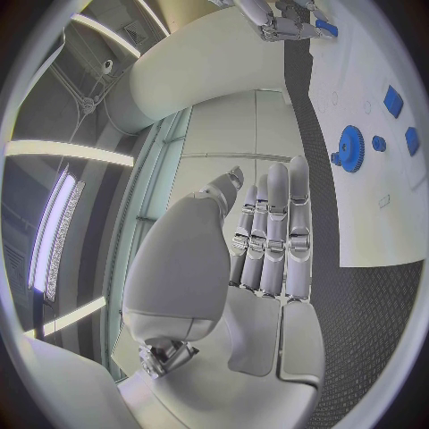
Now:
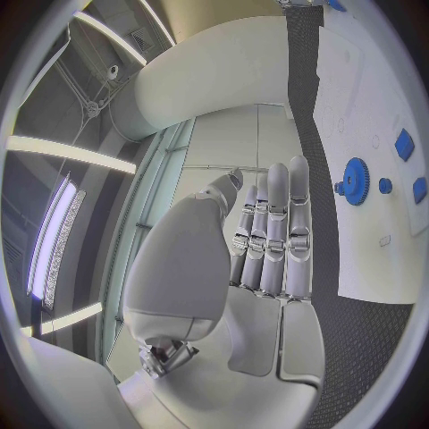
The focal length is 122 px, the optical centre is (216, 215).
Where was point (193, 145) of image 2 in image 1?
[191, 134]
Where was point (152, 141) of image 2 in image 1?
[149, 133]
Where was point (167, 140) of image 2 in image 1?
[164, 131]
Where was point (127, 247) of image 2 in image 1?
[128, 240]
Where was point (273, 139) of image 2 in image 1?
[271, 125]
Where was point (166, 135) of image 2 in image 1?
[163, 126]
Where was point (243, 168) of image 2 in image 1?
[242, 155]
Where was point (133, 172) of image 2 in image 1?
[131, 164]
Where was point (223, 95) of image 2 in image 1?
[220, 82]
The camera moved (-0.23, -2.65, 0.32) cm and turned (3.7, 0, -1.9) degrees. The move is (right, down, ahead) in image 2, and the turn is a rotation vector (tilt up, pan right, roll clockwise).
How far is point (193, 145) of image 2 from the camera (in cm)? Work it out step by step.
Same point in image 1: (191, 134)
Lens distortion: too large to triangulate
Depth ≈ 147.6 cm
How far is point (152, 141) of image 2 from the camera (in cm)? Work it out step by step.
Same point in image 1: (149, 133)
Lens distortion: too large to triangulate
Depth ≈ 167.3 cm
